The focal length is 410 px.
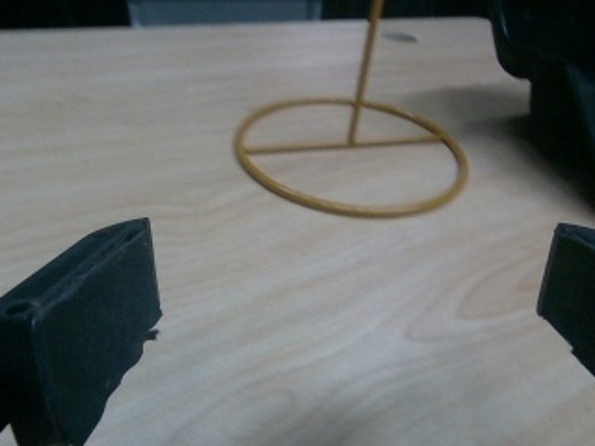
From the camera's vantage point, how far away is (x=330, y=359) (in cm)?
15.1

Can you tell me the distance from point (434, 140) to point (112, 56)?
312 mm

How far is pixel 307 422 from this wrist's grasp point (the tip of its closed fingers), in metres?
0.06

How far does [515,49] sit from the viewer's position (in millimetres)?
265

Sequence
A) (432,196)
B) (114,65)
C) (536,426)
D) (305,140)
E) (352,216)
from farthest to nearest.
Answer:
(114,65) > (305,140) > (432,196) > (352,216) > (536,426)

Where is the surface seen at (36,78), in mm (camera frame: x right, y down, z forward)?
(-217, -120, 340)

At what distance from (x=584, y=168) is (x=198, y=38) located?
15.96 inches

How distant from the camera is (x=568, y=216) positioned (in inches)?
9.33

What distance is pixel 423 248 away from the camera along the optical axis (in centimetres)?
20.5

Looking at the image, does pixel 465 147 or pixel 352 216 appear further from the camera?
pixel 465 147

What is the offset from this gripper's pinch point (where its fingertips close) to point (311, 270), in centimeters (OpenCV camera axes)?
(-0.7, 1.4, 7.4)

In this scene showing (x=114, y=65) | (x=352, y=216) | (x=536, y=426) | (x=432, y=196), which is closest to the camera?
(x=536, y=426)

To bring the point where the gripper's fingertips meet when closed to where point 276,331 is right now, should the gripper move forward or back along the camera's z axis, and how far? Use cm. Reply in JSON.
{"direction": "forward", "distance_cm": 4.6}

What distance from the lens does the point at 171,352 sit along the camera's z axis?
15.0 centimetres

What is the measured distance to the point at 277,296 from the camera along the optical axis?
17.4cm

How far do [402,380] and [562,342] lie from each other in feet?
0.24

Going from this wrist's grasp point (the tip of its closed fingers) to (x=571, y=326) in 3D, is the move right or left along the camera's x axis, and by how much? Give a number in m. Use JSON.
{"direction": "right", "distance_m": 0.045}

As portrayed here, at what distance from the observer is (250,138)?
28.4 centimetres

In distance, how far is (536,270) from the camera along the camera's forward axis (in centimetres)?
19.7

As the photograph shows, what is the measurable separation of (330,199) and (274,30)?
1.202ft

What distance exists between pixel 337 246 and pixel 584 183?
0.19 meters

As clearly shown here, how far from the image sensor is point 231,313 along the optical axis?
0.17 meters

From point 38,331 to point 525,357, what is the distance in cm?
16.6

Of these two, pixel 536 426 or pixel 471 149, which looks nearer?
pixel 536 426

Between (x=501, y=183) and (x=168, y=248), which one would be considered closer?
(x=168, y=248)

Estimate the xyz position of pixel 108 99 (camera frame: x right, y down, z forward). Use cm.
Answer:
(-14.7, -9.6, 31.8)

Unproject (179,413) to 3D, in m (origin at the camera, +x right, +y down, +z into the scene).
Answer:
(-0.038, 0.062, 0.132)
